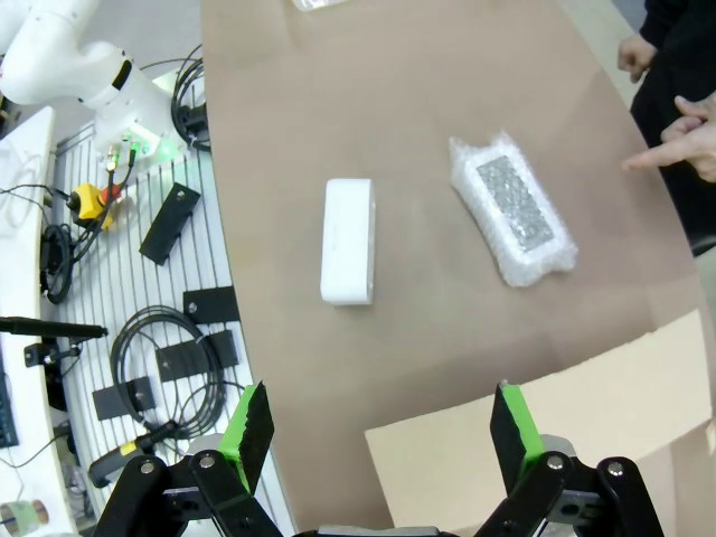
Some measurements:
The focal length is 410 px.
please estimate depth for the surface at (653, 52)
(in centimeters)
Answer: 49 cm
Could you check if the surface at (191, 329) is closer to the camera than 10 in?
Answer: No
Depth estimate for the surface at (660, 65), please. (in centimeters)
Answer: 46 cm
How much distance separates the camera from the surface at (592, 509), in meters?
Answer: 0.08 m
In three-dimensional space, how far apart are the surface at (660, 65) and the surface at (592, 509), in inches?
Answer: 28 in
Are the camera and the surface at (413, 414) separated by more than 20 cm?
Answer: Yes
